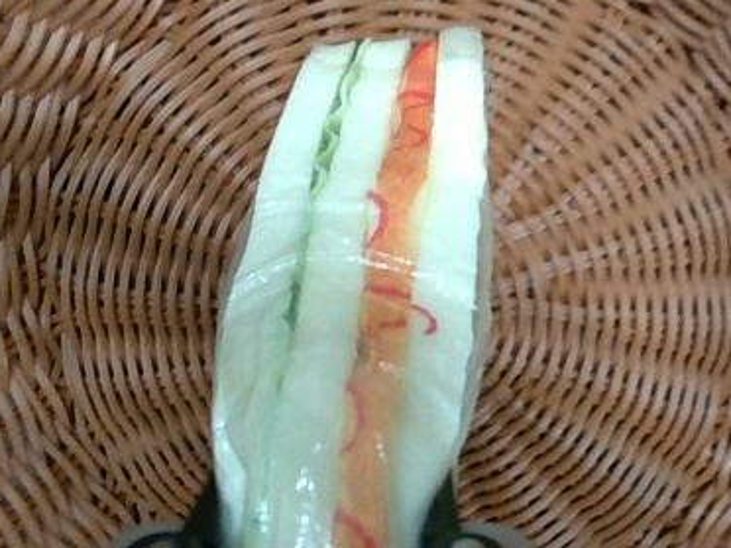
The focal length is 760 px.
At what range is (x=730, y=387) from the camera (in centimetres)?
22.8

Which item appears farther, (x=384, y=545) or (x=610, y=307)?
(x=610, y=307)

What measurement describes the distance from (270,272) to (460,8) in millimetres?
113

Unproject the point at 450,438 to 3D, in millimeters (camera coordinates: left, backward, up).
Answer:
(-16, -140, -30)

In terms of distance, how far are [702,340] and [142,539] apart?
0.563 feet

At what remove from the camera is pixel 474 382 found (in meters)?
0.15

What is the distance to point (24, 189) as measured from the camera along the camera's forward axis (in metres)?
0.23

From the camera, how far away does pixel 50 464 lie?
235 millimetres

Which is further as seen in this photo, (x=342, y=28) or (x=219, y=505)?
(x=342, y=28)

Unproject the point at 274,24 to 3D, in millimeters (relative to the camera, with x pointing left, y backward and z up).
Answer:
(27, -224, 74)

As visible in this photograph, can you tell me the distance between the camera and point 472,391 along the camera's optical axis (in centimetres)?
15.0

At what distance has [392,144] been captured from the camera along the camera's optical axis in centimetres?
16.5

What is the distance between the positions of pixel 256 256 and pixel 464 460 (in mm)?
113

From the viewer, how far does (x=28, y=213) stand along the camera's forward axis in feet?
0.75

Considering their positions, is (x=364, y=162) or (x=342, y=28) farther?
(x=342, y=28)

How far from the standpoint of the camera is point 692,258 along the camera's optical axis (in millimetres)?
222

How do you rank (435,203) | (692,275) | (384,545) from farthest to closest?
(692,275)
(435,203)
(384,545)

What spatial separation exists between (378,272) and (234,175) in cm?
9.7

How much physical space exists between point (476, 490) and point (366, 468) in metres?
0.11

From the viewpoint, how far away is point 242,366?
147mm

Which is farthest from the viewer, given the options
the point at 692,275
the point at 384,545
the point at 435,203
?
the point at 692,275

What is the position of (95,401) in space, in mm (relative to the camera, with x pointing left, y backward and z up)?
(83, -239, -39)

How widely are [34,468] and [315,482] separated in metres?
0.13
